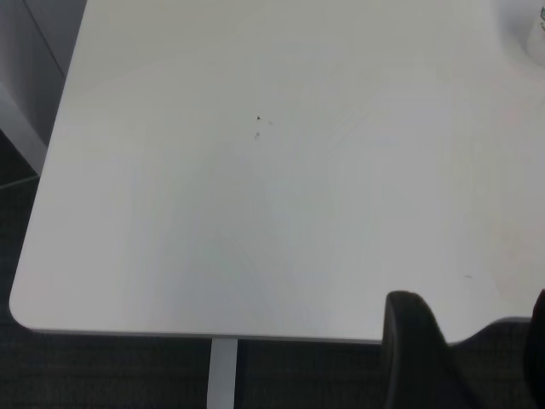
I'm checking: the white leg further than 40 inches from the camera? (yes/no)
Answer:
yes
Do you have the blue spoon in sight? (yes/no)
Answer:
no
